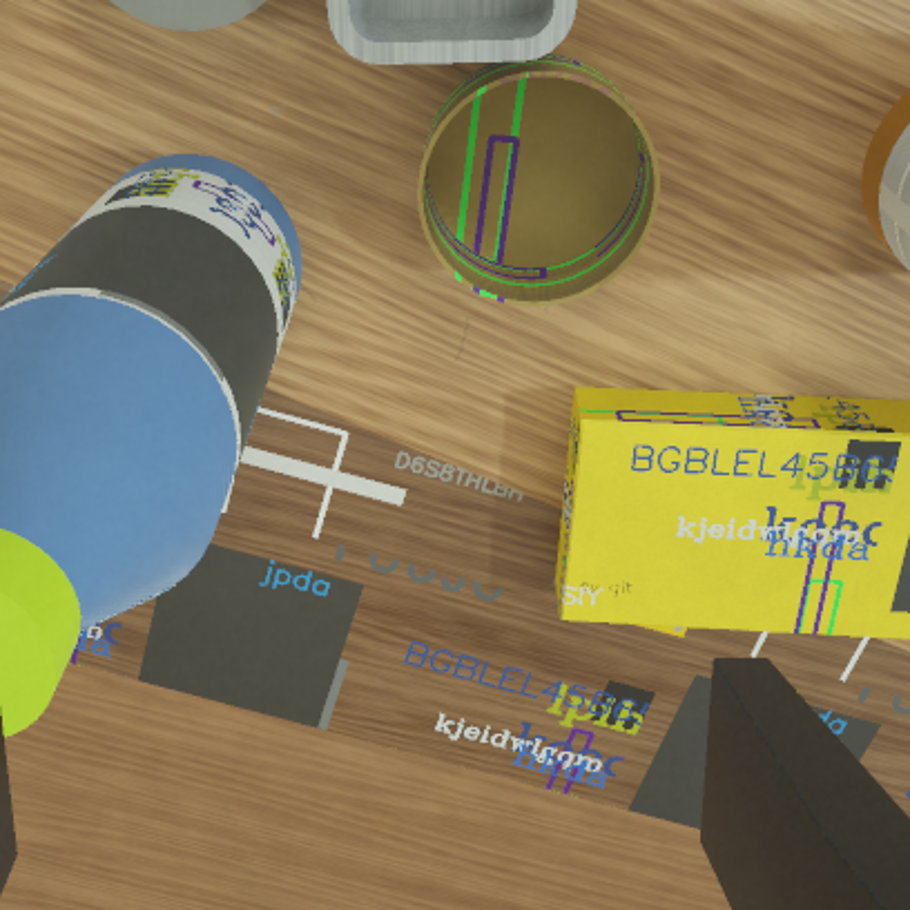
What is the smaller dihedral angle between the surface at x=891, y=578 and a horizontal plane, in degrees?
0°
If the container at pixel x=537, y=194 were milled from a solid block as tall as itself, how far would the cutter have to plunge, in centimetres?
2.4 centimeters
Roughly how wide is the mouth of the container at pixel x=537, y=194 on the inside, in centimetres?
5.4 centimeters
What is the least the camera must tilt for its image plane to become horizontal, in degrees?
28°
